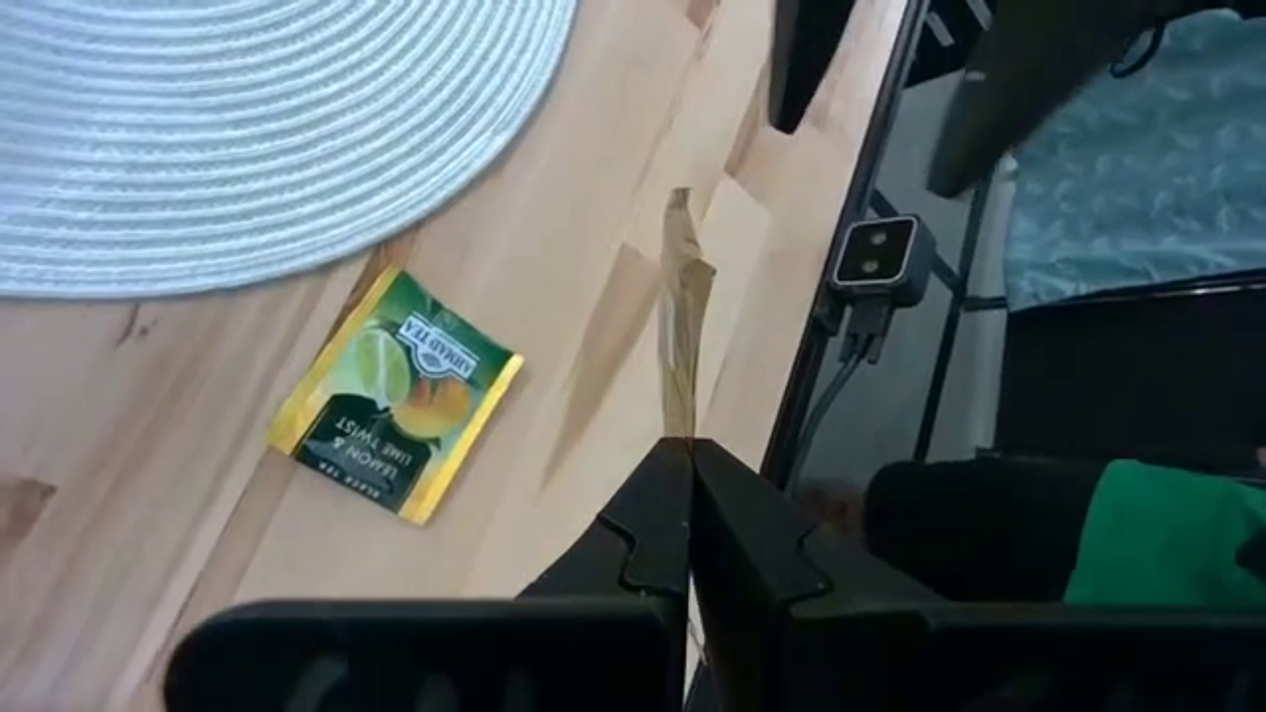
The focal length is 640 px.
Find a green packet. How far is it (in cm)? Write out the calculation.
Position in the image: (380, 422)
Opposite edges: (341, 484), (454, 314)
Apparent span = √((454 − 341)² + (484 − 314)²) = 204 px
Real span ≈ 7.4 cm
Depth = focal length × real span ÷ apparent span = 640 × 7.4 ÷ 204 = 23.2 cm
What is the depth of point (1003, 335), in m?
2.189
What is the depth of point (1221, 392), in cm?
169.1
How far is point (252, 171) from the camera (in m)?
0.210
